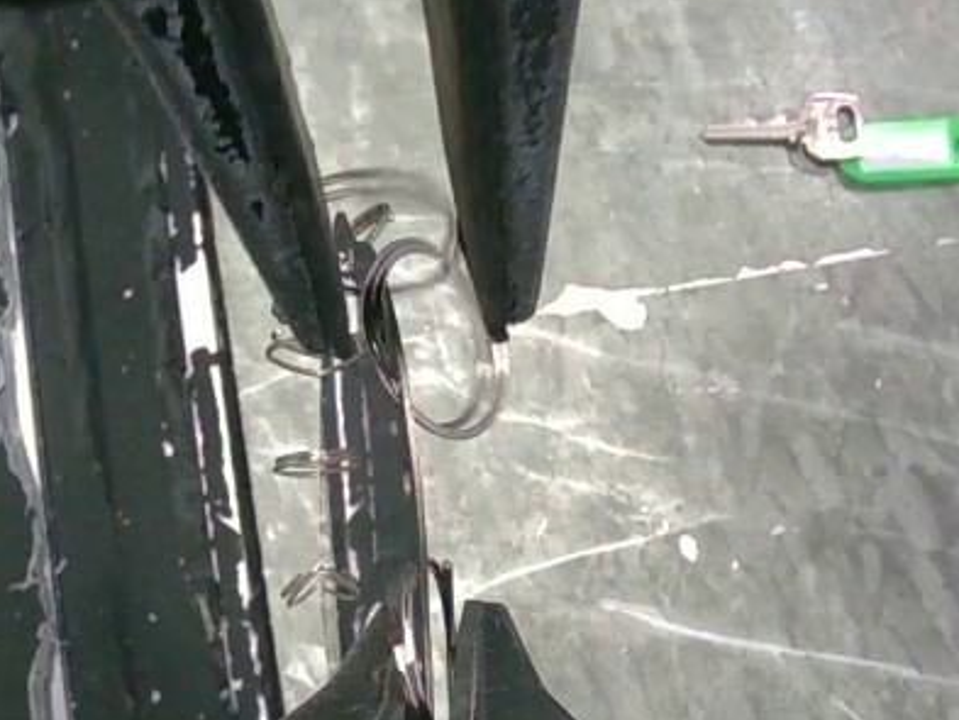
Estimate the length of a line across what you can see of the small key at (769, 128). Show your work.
Physical span ≈ 5.1 cm
Edges: (706, 128), (860, 128)
Span in pixels = 860 − 706 = 154 px
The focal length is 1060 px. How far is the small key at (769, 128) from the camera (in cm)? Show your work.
Depth = focal length × physical span / span in pixels = 1060 × 5.1 / 154 = 35.1 cm
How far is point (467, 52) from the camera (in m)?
0.080
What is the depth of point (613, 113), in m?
0.354
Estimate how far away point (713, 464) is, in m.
0.337
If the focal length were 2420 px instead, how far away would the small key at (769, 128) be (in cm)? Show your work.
Depth = focal length × physical span / span in pixels = 2420 × 5.1 / 154 = 80.1 cm
